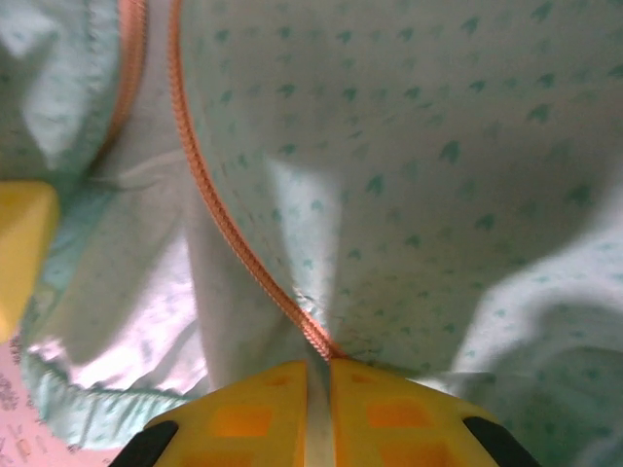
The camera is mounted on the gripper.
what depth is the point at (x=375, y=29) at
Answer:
74 mm.
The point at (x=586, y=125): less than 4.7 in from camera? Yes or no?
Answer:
Yes.
